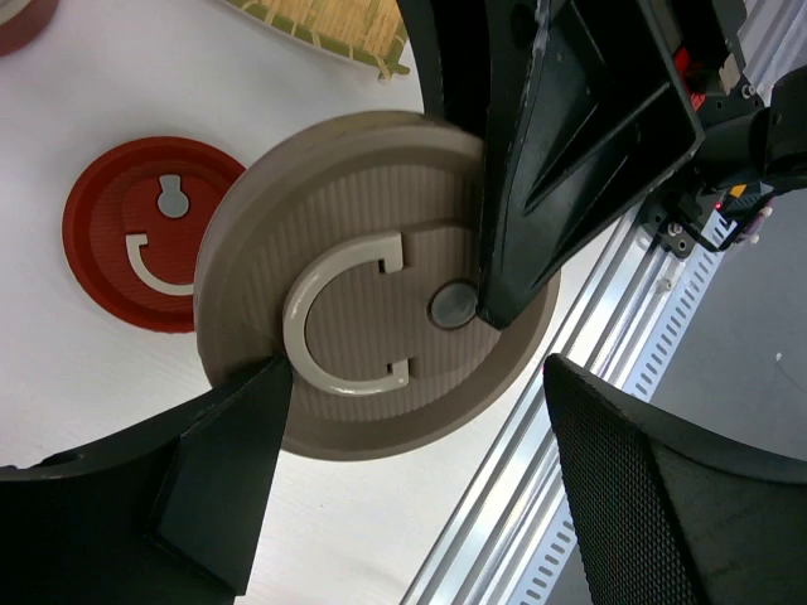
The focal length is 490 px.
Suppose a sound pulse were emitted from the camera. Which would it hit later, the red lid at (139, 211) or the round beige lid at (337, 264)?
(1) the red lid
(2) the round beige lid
1

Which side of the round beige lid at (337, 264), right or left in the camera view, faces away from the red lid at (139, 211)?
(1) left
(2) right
2

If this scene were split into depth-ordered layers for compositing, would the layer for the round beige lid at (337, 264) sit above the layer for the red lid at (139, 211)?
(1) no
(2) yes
2

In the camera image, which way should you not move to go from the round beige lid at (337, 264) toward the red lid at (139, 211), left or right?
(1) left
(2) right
2

